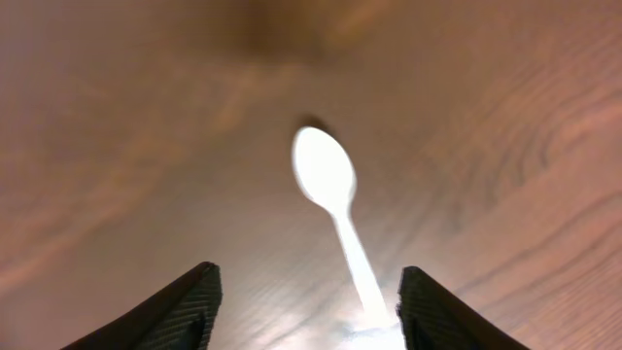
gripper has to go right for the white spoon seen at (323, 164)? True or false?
True
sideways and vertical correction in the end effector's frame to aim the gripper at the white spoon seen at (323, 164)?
Shift 0.011 metres right and 0.023 metres down.
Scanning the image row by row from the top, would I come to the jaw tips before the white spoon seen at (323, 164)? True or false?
False.
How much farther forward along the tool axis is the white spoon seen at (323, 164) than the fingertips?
The white spoon seen at (323, 164): 0.150 metres.
